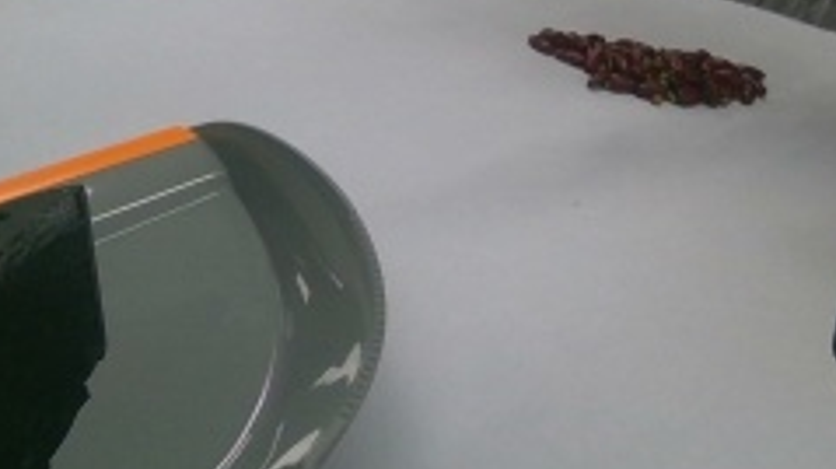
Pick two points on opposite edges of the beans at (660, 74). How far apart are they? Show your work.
True size ≈ 10.5 cm
Edge pixels: (554, 59), (762, 89)
Size in the image = √((762 − 554)² + (89 − 59)²) = 210 px
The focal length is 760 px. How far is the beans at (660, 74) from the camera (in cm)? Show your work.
Depth = focal length × true size / size in the image = 760 × 10.5 / 210 = 38.0 cm
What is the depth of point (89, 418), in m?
0.176
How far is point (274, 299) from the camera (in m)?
0.212
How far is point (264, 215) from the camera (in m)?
0.231
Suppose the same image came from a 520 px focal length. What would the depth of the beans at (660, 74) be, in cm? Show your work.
Depth = focal length × true size / size in the image = 520 × 10.5 / 210 = 26.0 cm
